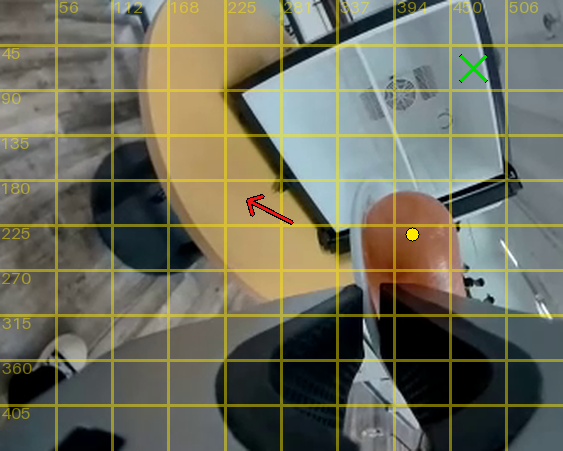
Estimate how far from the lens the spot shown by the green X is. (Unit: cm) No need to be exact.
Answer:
31
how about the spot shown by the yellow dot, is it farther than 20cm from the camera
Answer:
No.
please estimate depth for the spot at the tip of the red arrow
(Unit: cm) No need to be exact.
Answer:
46
